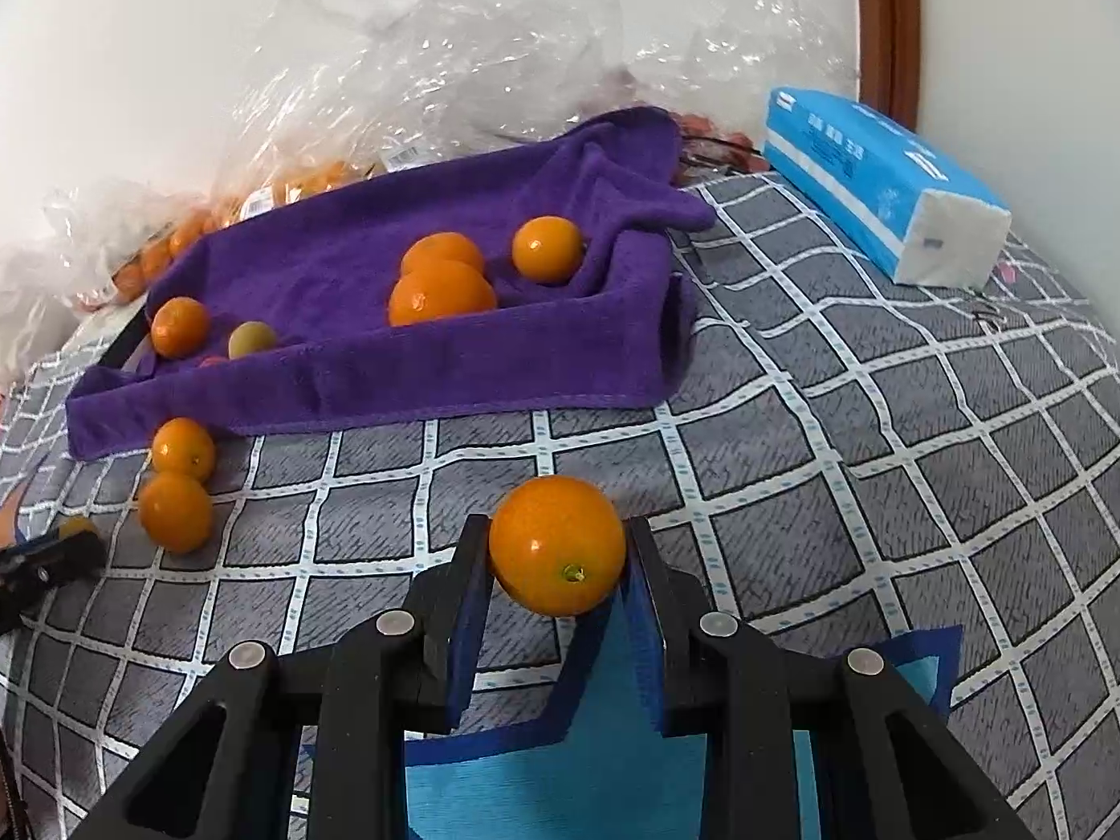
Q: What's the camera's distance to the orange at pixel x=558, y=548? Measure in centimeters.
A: 9.8 centimeters
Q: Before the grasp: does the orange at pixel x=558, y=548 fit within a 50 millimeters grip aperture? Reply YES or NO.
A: YES
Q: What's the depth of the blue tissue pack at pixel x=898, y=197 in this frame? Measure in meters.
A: 0.172 meters
